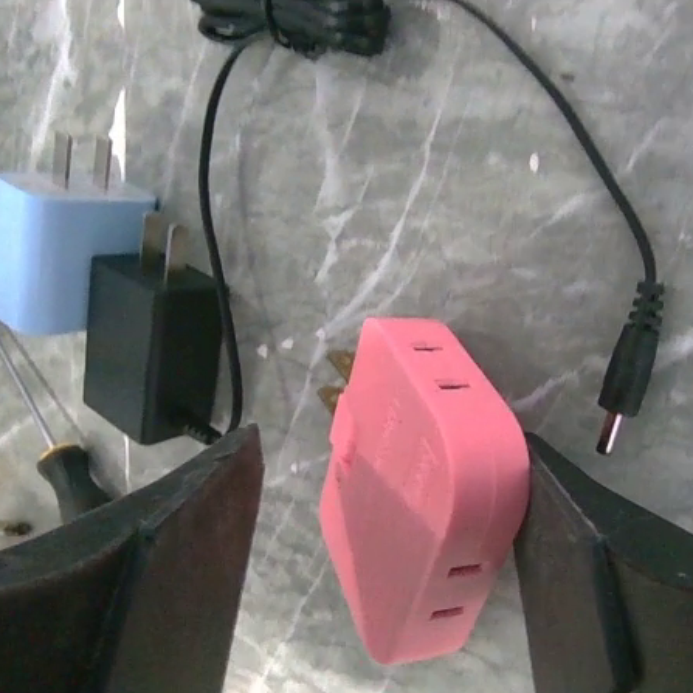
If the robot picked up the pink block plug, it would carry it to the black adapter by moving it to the left in the frame.
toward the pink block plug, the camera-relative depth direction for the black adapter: closer
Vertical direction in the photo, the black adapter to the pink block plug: down.
